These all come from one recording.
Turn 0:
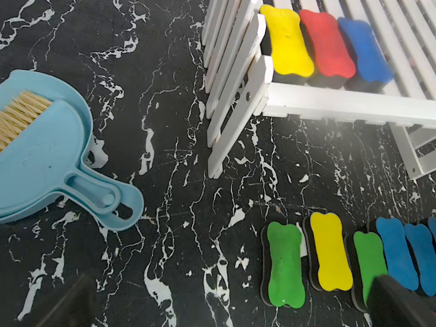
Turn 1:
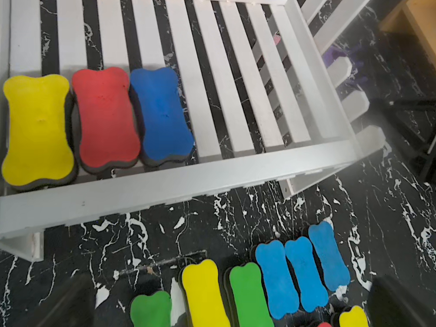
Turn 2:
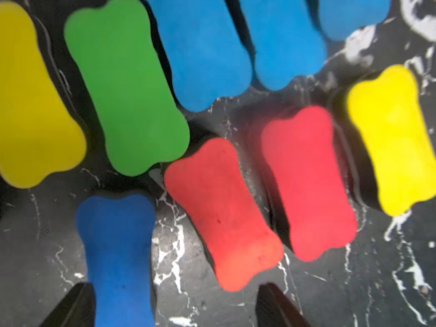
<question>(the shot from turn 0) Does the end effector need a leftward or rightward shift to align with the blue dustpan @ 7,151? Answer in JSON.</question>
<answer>{"result": "left"}</answer>
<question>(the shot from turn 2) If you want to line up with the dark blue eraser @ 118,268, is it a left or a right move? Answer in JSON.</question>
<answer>{"result": "left"}</answer>
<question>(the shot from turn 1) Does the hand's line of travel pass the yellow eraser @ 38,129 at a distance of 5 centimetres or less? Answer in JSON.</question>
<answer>{"result": false}</answer>
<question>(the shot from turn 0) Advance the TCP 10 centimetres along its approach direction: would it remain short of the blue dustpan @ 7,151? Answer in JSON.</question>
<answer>{"result": true}</answer>
